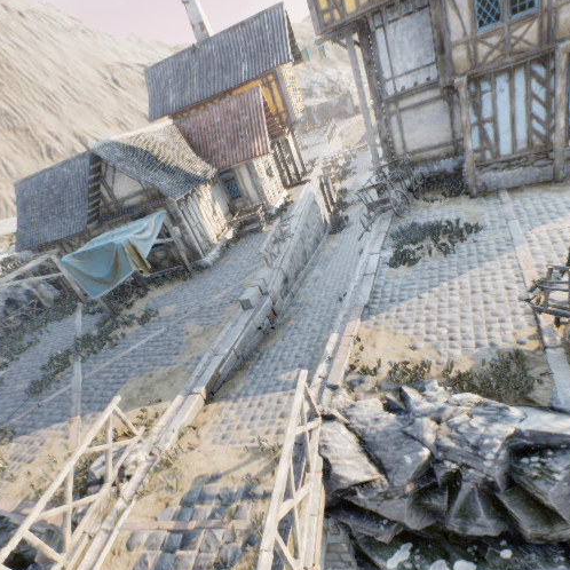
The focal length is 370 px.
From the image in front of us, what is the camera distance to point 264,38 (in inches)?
903

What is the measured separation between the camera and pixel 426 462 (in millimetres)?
5686

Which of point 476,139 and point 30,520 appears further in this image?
point 476,139

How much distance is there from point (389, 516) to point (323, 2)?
16.5 metres

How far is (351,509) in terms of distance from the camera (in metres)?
6.07

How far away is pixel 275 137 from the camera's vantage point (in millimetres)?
23608

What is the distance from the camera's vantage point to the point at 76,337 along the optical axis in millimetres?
15709

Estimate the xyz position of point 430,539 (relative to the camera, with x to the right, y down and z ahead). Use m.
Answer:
(2.79, 4.87, 6.63)

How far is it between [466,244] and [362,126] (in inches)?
1687

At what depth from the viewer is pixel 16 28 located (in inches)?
3224

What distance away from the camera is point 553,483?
16.1 feet

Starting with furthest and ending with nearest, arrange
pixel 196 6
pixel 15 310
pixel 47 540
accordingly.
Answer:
1. pixel 196 6
2. pixel 15 310
3. pixel 47 540

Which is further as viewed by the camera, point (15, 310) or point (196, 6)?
point (196, 6)

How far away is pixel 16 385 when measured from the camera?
13.6 metres

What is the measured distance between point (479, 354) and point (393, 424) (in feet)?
8.01

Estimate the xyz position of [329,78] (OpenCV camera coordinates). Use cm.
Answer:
(721, -3298, 6091)

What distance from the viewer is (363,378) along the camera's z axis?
7656mm

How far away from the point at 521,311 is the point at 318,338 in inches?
203

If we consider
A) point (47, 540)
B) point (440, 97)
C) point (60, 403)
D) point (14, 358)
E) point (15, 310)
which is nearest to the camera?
point (47, 540)

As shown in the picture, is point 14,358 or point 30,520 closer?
point 30,520

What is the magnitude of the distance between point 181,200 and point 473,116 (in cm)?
1190

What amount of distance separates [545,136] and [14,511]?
18.2 m

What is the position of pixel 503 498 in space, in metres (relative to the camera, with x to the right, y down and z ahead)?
(3.35, 3.29, 5.34)
